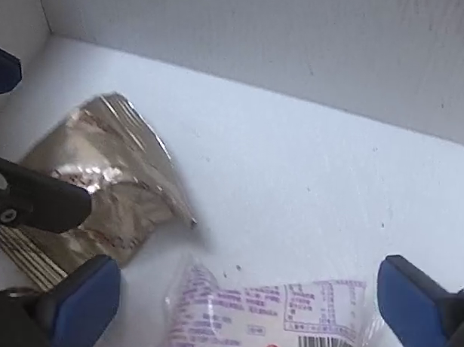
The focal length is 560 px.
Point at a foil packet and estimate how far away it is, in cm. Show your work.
Pixel: (102, 148)
Endpoints: (58, 127), (132, 256)
Apparent size = sqrt((132 - 58)^2 + (256 - 127)^2) = 149 px
Real size: about 6.8 cm
Depth = focal length * real size / apparent size = 560 * 6.8 / 149 = 25.6 cm
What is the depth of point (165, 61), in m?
0.322
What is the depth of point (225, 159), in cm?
28.8
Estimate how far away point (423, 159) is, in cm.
29.0
